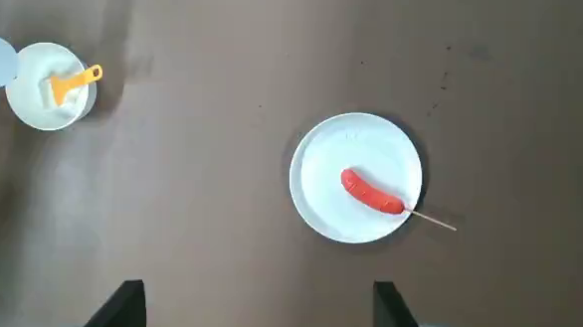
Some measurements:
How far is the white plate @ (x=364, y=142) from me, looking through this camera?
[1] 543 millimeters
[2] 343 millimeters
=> 1
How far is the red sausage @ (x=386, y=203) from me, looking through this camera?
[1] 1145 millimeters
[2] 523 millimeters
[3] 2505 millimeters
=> 2
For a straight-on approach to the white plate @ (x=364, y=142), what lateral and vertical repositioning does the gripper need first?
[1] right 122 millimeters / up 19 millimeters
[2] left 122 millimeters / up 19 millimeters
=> 1
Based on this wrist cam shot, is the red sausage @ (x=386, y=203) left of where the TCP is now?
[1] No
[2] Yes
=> 1
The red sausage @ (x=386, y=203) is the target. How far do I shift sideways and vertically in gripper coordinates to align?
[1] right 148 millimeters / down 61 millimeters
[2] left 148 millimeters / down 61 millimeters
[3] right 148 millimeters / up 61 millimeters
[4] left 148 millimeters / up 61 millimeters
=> 1
